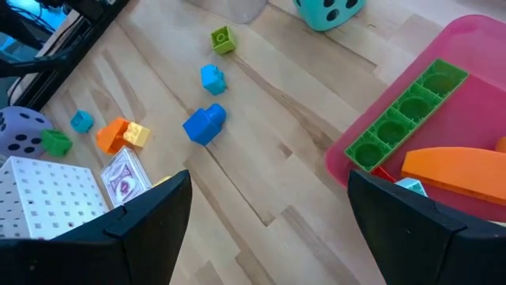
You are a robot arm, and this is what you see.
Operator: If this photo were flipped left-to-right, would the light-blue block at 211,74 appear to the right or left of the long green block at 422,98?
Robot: right
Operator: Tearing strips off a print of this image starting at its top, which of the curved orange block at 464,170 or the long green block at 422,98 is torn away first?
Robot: the long green block
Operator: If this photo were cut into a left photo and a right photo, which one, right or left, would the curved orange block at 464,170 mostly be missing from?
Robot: left
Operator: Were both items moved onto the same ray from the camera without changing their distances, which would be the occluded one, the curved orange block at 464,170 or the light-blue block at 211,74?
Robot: the light-blue block
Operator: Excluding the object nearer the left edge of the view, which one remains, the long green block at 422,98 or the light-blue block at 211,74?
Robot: the long green block
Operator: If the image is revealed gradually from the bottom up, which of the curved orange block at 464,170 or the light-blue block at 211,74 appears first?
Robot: the curved orange block
